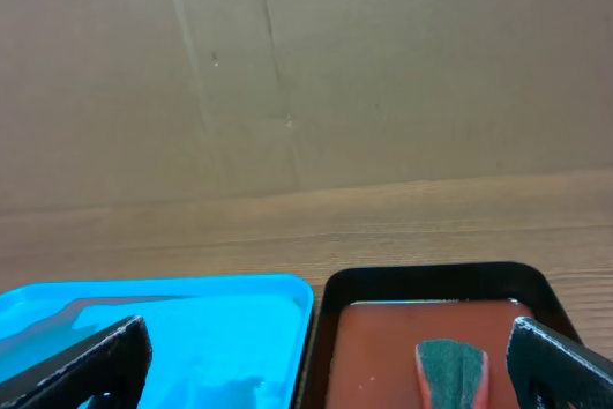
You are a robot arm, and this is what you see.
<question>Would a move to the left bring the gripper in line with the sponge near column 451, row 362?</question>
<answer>No</answer>
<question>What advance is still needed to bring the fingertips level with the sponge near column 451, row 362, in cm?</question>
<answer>12.2</answer>
